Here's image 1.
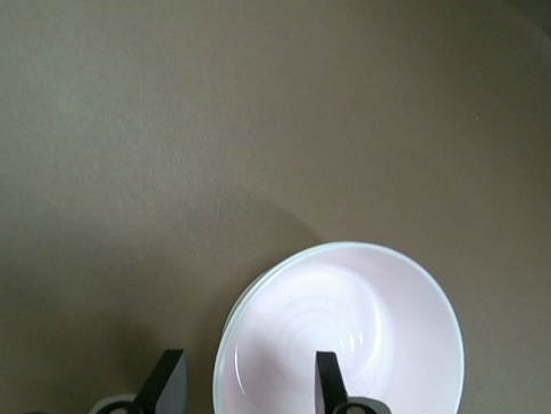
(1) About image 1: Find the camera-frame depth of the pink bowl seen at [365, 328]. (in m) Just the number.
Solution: 0.24
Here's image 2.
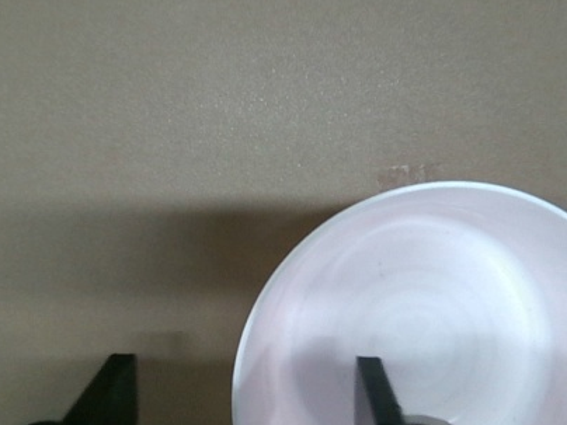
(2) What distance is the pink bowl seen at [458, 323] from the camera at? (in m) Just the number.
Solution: 0.19
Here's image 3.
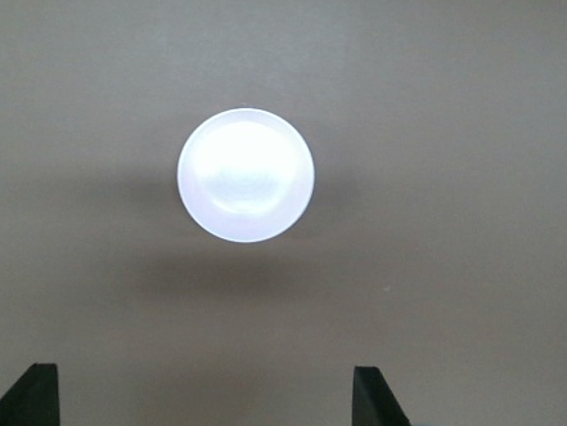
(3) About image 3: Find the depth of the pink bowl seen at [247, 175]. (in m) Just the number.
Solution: 0.48
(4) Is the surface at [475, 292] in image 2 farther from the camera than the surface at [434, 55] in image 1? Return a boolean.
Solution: false
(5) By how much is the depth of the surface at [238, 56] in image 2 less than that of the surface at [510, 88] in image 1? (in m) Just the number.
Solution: 0.10
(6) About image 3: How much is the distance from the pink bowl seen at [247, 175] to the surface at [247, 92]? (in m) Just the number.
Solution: 0.08
